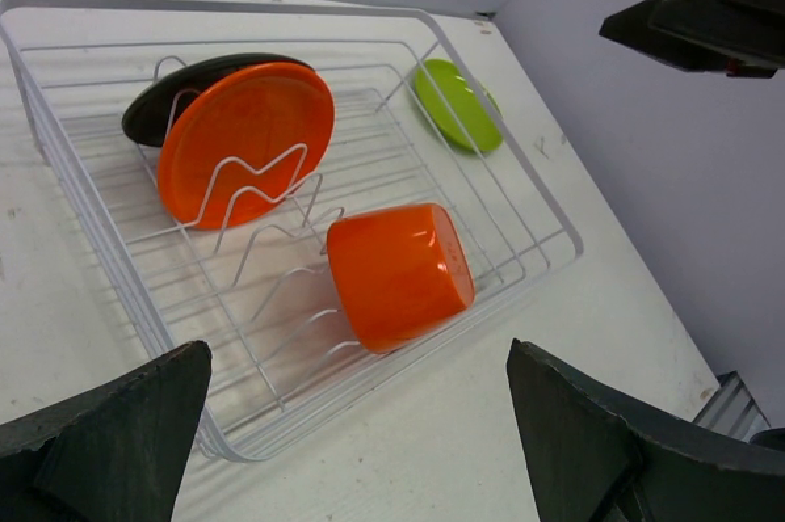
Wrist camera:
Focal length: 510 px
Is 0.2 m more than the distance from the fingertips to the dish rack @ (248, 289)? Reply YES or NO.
NO
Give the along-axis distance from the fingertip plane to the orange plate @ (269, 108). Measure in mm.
Around 259 mm forward.
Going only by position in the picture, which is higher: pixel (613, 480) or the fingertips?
The fingertips are higher in the picture.
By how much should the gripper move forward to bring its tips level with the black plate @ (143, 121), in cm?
Around 24.3 cm forward.
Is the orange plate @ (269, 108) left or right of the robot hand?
Confirmed: left.
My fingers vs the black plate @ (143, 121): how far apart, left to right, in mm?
It comes to 155 mm left.
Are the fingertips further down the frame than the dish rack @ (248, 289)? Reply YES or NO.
YES.
